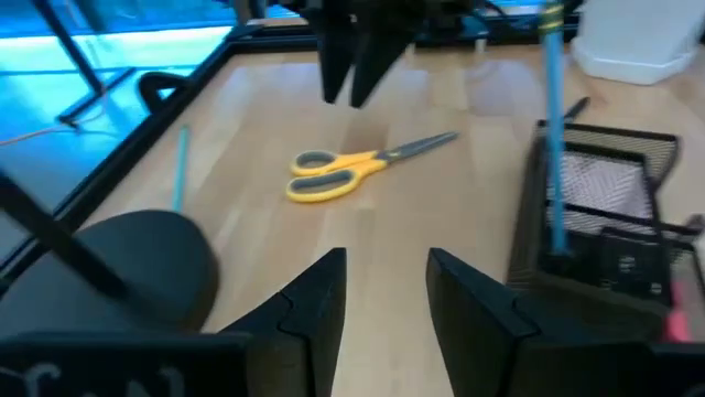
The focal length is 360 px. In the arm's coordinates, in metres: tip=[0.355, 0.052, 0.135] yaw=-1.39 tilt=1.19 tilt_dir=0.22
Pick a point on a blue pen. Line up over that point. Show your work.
Blue pen: pixel (551, 126)
Going straight down, the gripper lands: below the image
Offset right in the image ≈ 0.101 m
Offset up in the image ≈ 0.114 m
Image right, in the arm's axes = (cos(yaw), sin(yaw)) = (cos(-1.39), sin(-1.39)) = (0.180, -0.984)
Image up, in the arm's axes = (-sin(yaw), cos(yaw)) = (0.984, 0.180)
Move = offset right × image right + offset up × image up = 0.101 × (0.180, -0.984) + 0.114 × (0.984, 0.180) = (0.130, -0.079) m
Target = tip + move = (0.355, 0.052) + (0.130, -0.079) = (0.485, -0.027) m
Length of the move = √(0.130² + (-0.079)²) = 0.152 m
Lined up already (within 0.02 m)? 0.152 ≥ 0.02, so no
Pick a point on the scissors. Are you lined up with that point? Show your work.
Scissors: pixel (358, 171)
Going straight down, the gripper lands: below the image
Offset right in the image ≈ -0.020 m
Offset up in the image ≈ 0.218 m
Image right, in the arm's axes = (cos(yaw), sin(yaw)) = (cos(-1.39), sin(-1.39)) = (0.180, -0.984)
Image up, in the arm's axes = (-sin(yaw), cos(yaw)) = (0.984, 0.180)
Move = offset right × image right + offset up × image up = -0.020 × (0.180, -0.984) + 0.218 × (0.984, 0.180) = (0.211, 0.059) m
Target = tip + move = (0.355, 0.052) + (0.211, 0.059) = (0.566, 0.111) m
Length of the move = √(0.211² + 0.059²) = 0.219 m
Lined up (within 0.02 m)? 0.219 ≥ 0.02, so no
